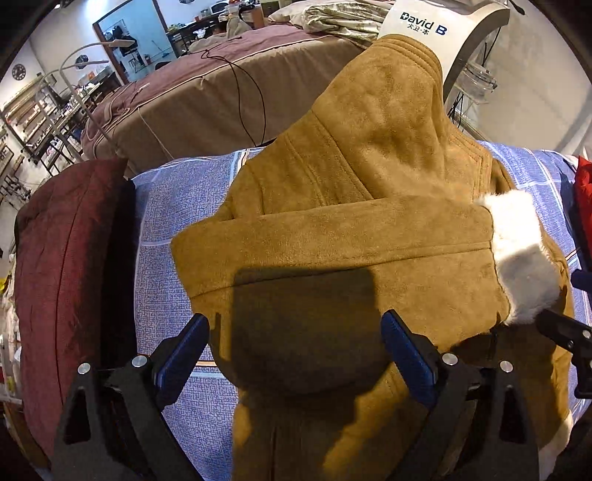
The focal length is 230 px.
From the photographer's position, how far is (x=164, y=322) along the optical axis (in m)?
0.24

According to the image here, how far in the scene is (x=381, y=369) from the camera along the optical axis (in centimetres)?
14.3

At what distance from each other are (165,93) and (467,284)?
0.99 m

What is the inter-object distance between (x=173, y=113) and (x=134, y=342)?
82.2 centimetres

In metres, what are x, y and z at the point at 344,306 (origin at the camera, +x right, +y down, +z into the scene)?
(0.035, 0.043, 0.160)

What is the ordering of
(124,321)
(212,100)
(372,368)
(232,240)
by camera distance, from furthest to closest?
(212,100) → (124,321) → (232,240) → (372,368)

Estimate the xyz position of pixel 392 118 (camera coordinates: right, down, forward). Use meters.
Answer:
(0.084, -0.113, 0.165)

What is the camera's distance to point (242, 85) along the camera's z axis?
2.320ft

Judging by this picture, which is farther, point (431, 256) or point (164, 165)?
point (164, 165)

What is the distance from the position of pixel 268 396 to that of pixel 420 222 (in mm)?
184

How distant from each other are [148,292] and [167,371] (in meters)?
0.24

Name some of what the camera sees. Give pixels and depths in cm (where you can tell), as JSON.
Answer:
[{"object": "blue checked bedspread", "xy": [174, 229]}, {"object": "tan suede jacket", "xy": [370, 229], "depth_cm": 16.7}, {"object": "white fur cuff", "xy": [518, 259]}, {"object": "brown-covered bed", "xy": [207, 93], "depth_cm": 67.0}, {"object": "dark red quilt", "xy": [67, 259]}]

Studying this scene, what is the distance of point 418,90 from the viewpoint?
14.9 centimetres

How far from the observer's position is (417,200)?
165mm

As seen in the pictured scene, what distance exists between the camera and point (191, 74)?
63.5 cm

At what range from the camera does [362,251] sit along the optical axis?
6.56 inches

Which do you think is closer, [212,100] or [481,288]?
[481,288]

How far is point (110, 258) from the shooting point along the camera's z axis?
0.23m
